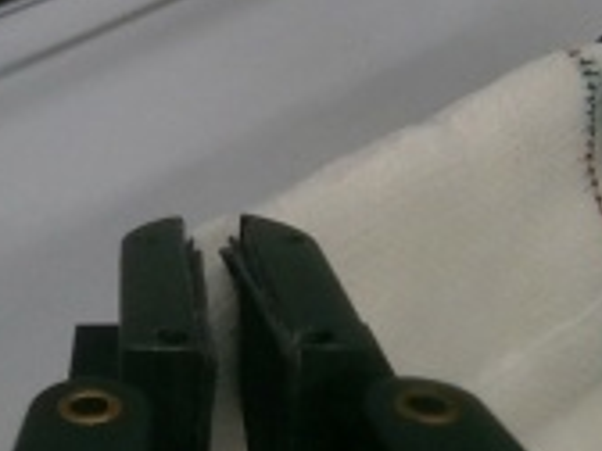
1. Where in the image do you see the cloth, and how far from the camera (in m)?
<449, 241>, 0.144 meters
